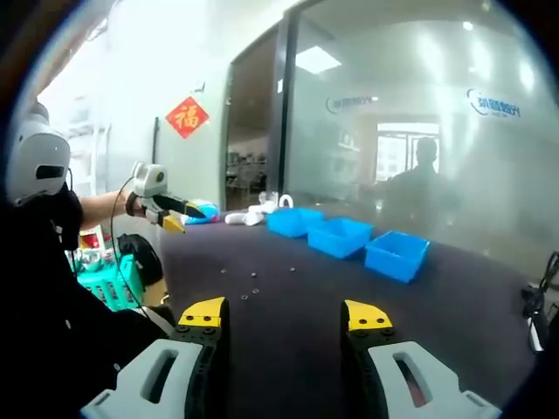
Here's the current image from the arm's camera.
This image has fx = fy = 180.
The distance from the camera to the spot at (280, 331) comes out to 19.8 cm.
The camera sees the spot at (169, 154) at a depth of 141.7 cm.
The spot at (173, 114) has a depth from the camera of 132.6 cm.
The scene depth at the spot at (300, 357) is 15.8 cm.
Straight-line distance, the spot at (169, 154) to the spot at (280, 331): 180.8 cm.
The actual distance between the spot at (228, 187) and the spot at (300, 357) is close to 186.8 cm.
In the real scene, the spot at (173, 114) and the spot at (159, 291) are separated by 160.5 cm, point to point.
